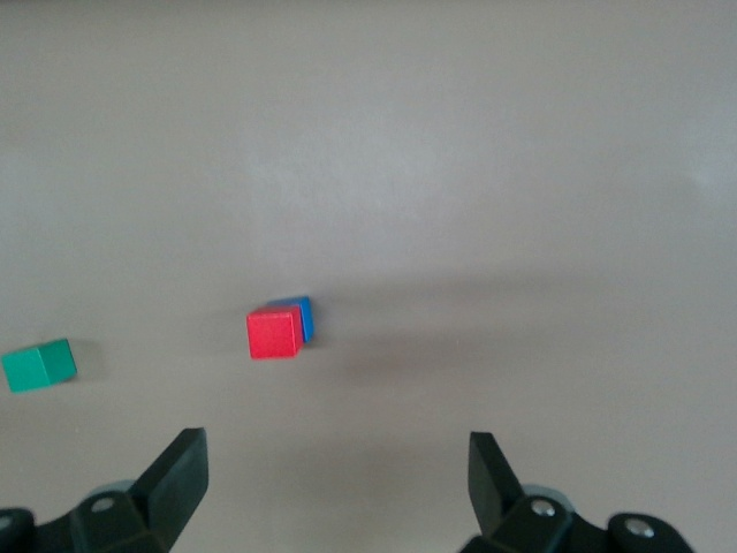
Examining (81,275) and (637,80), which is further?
(81,275)

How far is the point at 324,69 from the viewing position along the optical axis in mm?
526

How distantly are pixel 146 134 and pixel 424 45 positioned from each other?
1.151 ft

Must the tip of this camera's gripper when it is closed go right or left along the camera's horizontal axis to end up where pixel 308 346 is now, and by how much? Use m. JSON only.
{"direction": "left", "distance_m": 0.070}

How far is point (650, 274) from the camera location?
1.801 ft

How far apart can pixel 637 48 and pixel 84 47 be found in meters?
0.66

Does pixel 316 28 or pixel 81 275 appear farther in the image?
pixel 81 275

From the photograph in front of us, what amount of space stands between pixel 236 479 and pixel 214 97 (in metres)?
0.49

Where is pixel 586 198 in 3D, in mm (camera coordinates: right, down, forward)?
(261, -97, 539)

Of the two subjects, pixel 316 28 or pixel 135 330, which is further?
pixel 135 330

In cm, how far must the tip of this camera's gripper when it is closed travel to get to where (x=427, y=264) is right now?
40.5

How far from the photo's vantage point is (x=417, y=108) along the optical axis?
20.85 inches

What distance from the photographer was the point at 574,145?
0.53 m

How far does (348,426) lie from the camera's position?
1.910 feet

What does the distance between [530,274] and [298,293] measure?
0.949 ft

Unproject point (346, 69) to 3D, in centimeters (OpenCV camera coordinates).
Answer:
(-3.0, -24.8, 52.6)

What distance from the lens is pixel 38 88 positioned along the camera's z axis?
53.6 centimetres

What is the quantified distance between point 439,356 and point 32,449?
56.0 cm

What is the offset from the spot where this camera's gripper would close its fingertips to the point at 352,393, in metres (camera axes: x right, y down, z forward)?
(-0.013, 0.089, 0.412)

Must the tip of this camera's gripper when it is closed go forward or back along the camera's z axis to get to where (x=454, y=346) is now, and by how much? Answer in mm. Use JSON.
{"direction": "forward", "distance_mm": 402}

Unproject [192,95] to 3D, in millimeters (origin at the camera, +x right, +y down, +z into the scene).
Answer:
(-215, -221, 533)

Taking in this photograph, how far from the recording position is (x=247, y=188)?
54.6 cm

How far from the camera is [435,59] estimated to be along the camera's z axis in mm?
522

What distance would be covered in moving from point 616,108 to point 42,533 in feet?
2.03

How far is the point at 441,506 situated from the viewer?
23.36 inches
